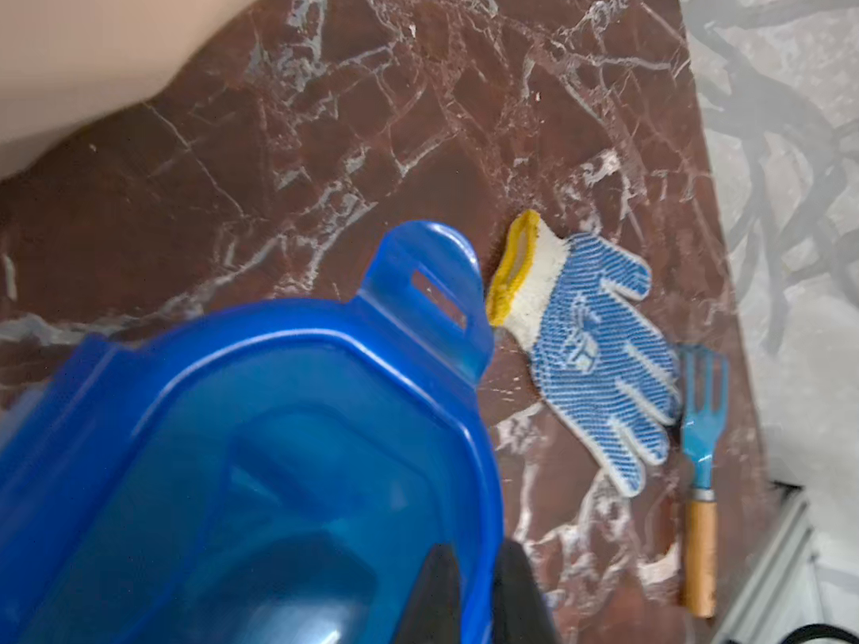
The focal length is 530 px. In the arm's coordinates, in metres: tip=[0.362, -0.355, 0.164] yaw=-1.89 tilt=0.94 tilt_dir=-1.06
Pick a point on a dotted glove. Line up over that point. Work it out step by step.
Dotted glove: at (588, 354)
Going straight down, the gripper lands at: (206, 462)
Error right in the image ≈ 0.233 m
Error up in the image ≈ 0.041 m
Image right, in the arm's axes = (cos(yaw), sin(yaw)) = (cos(-1.89), sin(-1.89)) = (-0.314, -0.949)
Image up, in the arm's axes = (-sin(yaw), cos(yaw)) = (0.949, -0.314)
Move = error right * image right + error up * image up = 0.233 * (-0.314, -0.949) + 0.041 * (0.949, -0.314) = (-0.034, -0.234) m
Goal = tip + move = (0.362, -0.355) + (-0.034, -0.234) = (0.328, -0.589) m
Length of the move = sqrt((-0.034)^2 + (-0.234)^2) = 0.236 m
Already lined up (within 0.02 m)? 0.236 >= 0.02, so no
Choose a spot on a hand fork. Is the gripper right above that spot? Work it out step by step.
Hand fork: at (701, 423)
Going straight down, the gripper lands at: (206, 462)
Error right in the image ≈ 0.368 m
Error up in the image ≈ -0.010 m (measured in the arm's xy plane; from this camera angle, the point appears above the landing spot)
Image right, in the arm's axes = (cos(yaw), sin(yaw)) = (cos(-1.89), sin(-1.89)) = (-0.314, -0.949)
Image up, in the arm's axes = (-sin(yaw), cos(yaw)) = (0.949, -0.314)
Move = error right * image right + error up * image up = 0.368 * (-0.314, -0.949) + (-0.010) * (0.949, -0.314) = (-0.125, -0.346) m
Goal = tip + move = (0.362, -0.355) + (-0.125, -0.346) = (0.237, -0.701) m
Length of the move = sqrt((-0.125)^2 + (-0.346)^2) = 0.368 m
Lined up (within 0.02 m)? 0.368 >= 0.02, so no
